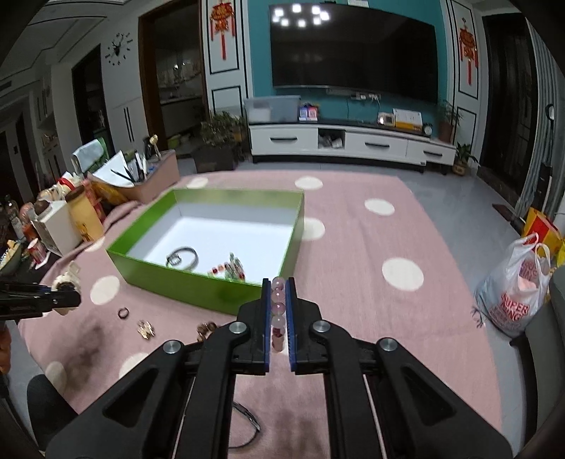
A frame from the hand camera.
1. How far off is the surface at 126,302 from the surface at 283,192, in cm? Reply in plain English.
From the surface at 283,192 to the surface at 126,302 it is 32.0 cm.
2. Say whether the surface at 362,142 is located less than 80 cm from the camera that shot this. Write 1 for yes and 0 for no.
0
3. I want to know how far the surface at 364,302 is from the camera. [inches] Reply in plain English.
The surface at 364,302 has a depth from the camera of 10.2 in.
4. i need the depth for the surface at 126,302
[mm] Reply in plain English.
Relative to the camera, the surface at 126,302 sits at a depth of 265 mm.
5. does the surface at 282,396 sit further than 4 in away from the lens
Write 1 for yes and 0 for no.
1
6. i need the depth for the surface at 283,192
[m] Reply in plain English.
The z-distance from the camera to the surface at 283,192 is 0.365 m.
